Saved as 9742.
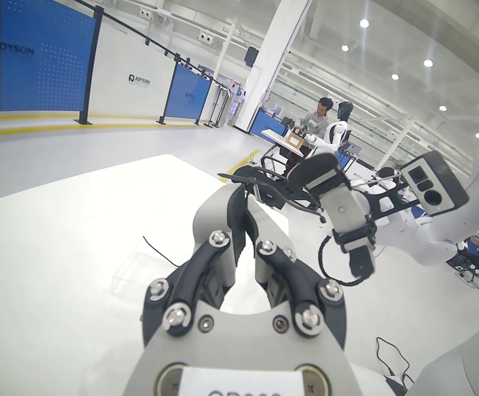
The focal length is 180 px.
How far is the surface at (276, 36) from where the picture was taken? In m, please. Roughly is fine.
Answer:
The surface at (276, 36) sits about 3.8 m away.
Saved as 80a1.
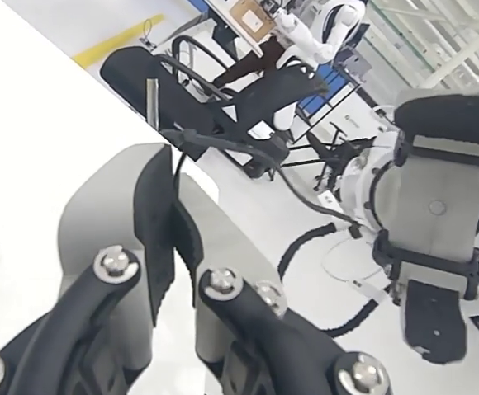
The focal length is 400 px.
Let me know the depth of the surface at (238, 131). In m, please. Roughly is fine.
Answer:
Roughly 1.5 m from the viewpoint.
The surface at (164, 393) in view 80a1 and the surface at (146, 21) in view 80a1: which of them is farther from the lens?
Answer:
The more distant is the surface at (146, 21) in view 80a1.
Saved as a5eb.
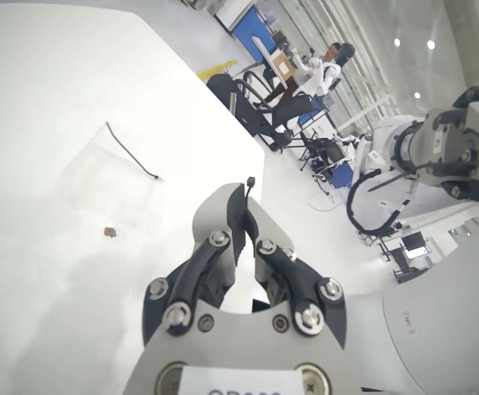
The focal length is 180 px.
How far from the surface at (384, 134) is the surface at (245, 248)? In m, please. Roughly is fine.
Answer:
roughly 0.3 m
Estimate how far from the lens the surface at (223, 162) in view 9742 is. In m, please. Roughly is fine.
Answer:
Maybe 3.2 m.
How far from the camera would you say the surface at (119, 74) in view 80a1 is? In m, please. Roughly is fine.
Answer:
Roughly 1.2 m from the viewpoint.
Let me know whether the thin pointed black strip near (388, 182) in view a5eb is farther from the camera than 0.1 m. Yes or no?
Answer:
Yes
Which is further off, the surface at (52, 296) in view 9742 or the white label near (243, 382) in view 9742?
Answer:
Probably the surface at (52, 296) in view 9742.
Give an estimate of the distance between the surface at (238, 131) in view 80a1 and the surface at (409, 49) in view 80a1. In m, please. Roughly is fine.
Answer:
Close to 5.2 m.
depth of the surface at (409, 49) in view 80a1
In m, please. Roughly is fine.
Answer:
About 5.8 m.
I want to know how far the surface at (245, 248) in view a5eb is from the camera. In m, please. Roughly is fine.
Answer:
Looks like 0.4 m.
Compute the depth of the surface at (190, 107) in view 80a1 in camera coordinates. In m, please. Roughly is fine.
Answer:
It's 1.4 m away.
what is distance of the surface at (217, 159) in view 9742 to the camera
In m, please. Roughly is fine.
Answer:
I'd say 3.2 m.
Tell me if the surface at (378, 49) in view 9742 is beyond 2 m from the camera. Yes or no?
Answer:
Yes
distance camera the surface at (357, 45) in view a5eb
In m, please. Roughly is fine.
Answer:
Roughly 4.3 m.
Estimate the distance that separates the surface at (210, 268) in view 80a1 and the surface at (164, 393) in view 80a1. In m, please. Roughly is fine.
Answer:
About 0.3 m.
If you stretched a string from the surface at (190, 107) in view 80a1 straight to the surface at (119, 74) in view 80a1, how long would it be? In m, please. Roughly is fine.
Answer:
My estimate is 0.3 m.
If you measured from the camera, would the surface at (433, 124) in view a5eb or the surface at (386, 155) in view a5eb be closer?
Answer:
It looks like the surface at (433, 124) in view a5eb is nearer.
